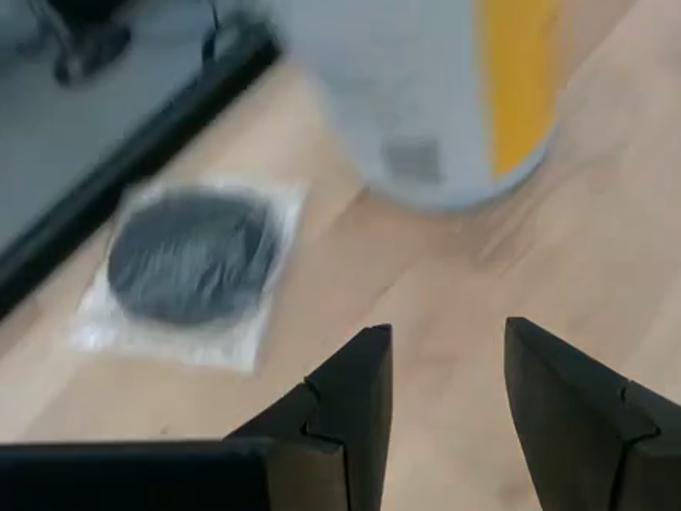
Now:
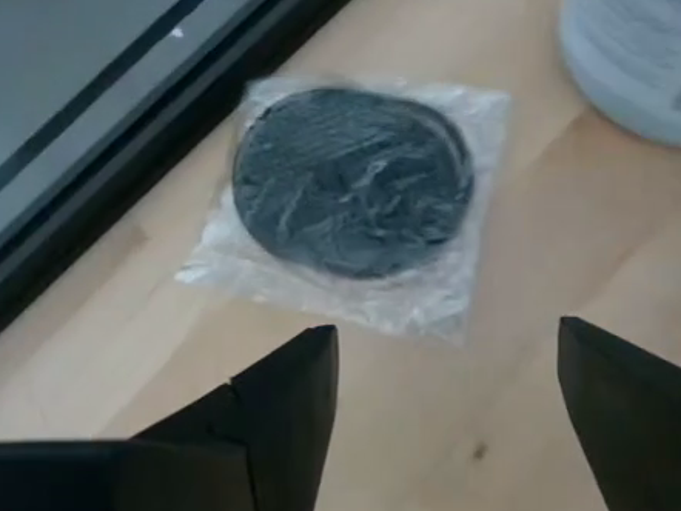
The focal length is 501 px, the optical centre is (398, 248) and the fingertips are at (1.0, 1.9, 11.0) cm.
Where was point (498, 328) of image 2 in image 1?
[281, 355]
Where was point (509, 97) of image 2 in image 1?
[307, 186]
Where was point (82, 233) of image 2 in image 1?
out of view
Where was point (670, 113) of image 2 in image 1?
[393, 183]
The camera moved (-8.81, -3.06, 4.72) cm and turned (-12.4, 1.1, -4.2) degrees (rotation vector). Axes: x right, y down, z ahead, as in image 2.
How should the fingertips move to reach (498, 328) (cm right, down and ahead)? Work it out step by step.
In image 1: (281, 355)
Lens distortion: small
With the camera's turn undone = (281, 355) rotated by (12.4, -1.1, 4.2) degrees = (270, 236)
Parallax in x = 270 − 498 = -228 px
Pixels from centre = 270 − 398 = -128 px
Depth = (focal length × move right − pixels from centre × move ahead) ÷ parallax = (501 × (-8.81) − (-128) × 4.72) ÷ (-228) = (-4413.81 − (-604.16)) ÷ (-228) = -3809.65 ÷ (-228) = 16.7 cm
Right of the camera = (x − centre x) × depth ÷ focal length = (498 − 398) × 16.7 ÷ 501 = 3.3 cm
Down from the camera = (y − centre y) × depth ÷ focal length = (328 − 248) × 16.7 ÷ 501 = 2.7 cm
Offset = (right, down, depth) − fingertips = (3.3, 2.7, 16.7) − (1.0, 1.9, 11.0) = (2.3, 0.8, 5.7) cm
Would closing now pinch that exact spot? no
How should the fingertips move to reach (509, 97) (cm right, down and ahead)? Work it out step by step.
In image 1: (307, 186)
Lens distortion: small
With the camera's turn undone = (307, 186) rotated by (12.4, -1.1, 4.2) degrees = (301, 63)
Parallax in x = 301 − 509 = -208 px
Pixels from centre = 301 − 398 = -97 px
Depth = (focal length × move right − pixels from centre × move ahead) ÷ parallax = (501 × (-8.81) − (-97) × 4.72) ÷ (-208) = (-4413.81 − (-457.84)) ÷ (-208) = -3955.97 ÷ (-208) = 19.0 cm
Right of the camera = (x − centre x) × depth ÷ focal length = (509 − 398) × 19.0 ÷ 501 = 4.2 cm
Down from the camera = (y − centre y) × depth ÷ focal length = (97 − 248) × 19.0 ÷ 501 = -5.7 cm
Offset = (right, down, depth) − fingertips = (4.2, -5.7, 19.0) − (1.0, 1.9, 11.0) = (3.2, -7.6, 8.0) cm
Would closing now pinch that exact spot? no
